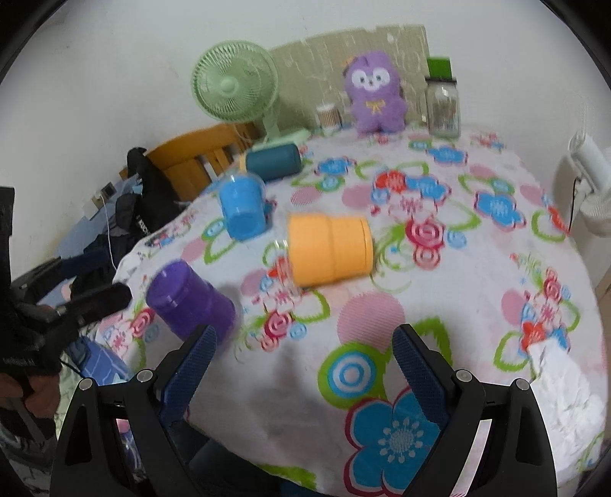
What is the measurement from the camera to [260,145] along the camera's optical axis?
1.916 ft

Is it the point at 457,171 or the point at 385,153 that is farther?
the point at 385,153

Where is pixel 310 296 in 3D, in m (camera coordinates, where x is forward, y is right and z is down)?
(0.227, 0.007, 0.034)

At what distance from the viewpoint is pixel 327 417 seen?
5.73 inches

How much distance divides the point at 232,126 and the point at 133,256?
0.509 meters

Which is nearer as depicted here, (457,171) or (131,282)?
(457,171)

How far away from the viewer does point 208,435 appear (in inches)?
5.96

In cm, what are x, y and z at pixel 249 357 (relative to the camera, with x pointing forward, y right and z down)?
(19.9, -5.0, 8.8)

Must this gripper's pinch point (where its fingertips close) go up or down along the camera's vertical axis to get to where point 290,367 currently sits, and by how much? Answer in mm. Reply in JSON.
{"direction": "down", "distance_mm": 52}

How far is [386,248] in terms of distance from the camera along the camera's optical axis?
0.788 ft

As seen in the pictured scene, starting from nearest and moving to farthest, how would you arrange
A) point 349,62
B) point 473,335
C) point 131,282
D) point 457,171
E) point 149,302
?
point 473,335, point 149,302, point 457,171, point 131,282, point 349,62

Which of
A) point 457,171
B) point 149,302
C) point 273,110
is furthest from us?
point 273,110

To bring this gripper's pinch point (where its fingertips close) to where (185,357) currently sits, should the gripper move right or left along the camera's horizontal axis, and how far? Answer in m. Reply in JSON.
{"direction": "left", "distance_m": 0.049}

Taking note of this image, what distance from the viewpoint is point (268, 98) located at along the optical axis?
43.7cm

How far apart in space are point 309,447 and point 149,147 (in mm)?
1240

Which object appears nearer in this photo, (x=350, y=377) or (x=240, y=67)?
(x=350, y=377)

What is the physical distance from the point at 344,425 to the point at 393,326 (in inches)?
3.55

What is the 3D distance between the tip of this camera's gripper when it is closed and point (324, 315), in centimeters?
8.2

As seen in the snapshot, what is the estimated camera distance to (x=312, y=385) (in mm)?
167

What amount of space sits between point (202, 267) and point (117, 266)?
82.1 cm

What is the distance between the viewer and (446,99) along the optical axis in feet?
1.077

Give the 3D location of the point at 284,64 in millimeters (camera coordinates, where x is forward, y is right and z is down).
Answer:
(489, -54, -557)

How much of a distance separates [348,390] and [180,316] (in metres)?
0.148

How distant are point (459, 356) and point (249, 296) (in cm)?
21.4

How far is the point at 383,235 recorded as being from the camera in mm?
254

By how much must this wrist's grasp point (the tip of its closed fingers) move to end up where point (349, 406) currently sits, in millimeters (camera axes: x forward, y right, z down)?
(18, 32, 70)

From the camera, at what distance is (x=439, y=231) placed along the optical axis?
9.18 inches
